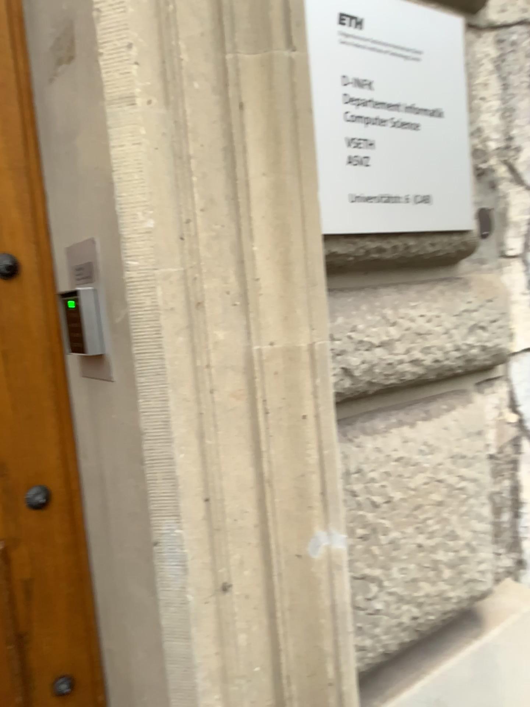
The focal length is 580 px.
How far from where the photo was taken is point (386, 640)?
3.48 feet

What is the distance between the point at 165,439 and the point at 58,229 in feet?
1.35

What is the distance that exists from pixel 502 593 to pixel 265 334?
0.89 m

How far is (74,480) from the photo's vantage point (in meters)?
1.06

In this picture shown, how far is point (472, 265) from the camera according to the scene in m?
1.27

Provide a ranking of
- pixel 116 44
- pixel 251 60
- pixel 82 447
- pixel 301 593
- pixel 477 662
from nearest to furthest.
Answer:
pixel 116 44 < pixel 251 60 < pixel 301 593 < pixel 82 447 < pixel 477 662

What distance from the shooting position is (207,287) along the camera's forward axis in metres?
0.80

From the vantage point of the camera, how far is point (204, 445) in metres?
0.81

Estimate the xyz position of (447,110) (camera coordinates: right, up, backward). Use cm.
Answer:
(35, 44, -110)

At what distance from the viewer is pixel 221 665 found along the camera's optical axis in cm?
85

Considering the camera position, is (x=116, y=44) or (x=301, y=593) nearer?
(x=116, y=44)

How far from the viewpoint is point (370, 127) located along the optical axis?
100 cm

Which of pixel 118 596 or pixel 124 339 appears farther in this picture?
pixel 118 596

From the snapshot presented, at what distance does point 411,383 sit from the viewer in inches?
46.8

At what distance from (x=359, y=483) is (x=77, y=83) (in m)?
0.78

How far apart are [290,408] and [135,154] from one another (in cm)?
41

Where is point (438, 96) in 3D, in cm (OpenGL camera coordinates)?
(33, 47, -110)

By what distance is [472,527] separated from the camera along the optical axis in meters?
1.21

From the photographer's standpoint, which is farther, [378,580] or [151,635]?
[378,580]

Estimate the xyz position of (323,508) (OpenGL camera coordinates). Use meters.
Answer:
(0.09, -0.24, -0.87)

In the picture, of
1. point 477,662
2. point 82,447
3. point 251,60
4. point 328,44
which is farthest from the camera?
point 477,662

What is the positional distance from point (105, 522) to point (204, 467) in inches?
10.0

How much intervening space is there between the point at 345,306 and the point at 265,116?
355 millimetres
